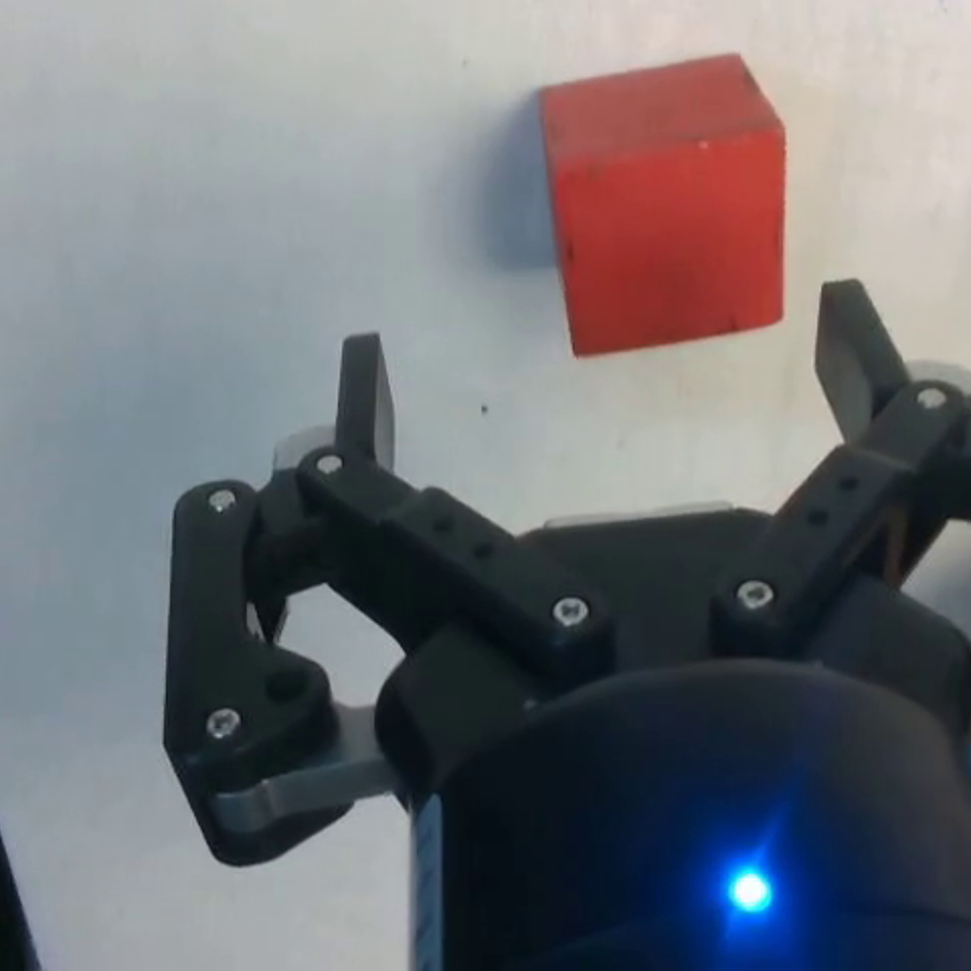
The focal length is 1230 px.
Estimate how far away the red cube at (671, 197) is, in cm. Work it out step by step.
Actual size ≈ 6.6 cm
Edge pixels: (652, 69), (693, 341)
Size in pixels = √((693 - 652)² + (341 - 69)²) = 275 px
Distance from the camera = focal length × actual size / size in pixels = 1230 × 6.6 / 275 = 29.5 cm
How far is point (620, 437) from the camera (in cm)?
36.8
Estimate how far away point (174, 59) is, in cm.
30.1
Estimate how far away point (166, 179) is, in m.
0.32
